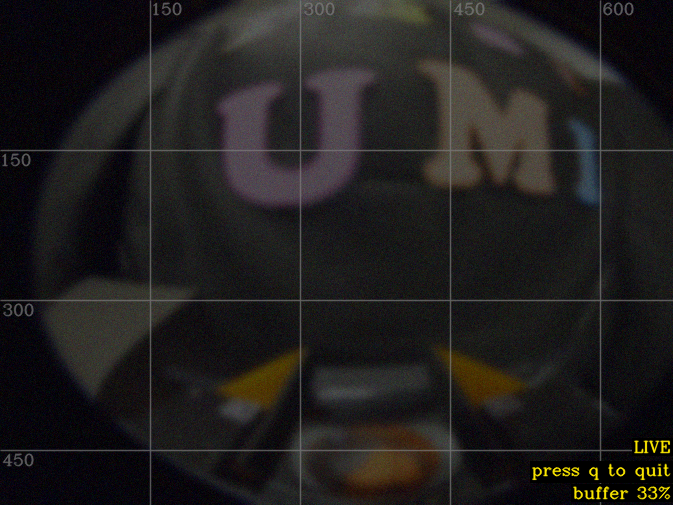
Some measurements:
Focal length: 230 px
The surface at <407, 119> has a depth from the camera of 310 millimeters.
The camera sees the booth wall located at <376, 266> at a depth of 408 millimeters.
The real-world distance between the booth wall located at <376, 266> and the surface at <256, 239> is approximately 229 millimeters.
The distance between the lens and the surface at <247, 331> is 481 millimeters.
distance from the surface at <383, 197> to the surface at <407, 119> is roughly 165 millimeters
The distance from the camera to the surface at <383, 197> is 365 millimeters.
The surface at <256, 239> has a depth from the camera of 412 millimeters.
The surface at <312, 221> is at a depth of 392 millimeters.
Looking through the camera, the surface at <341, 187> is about 366 millimeters away.
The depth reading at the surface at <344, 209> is 379 millimeters.
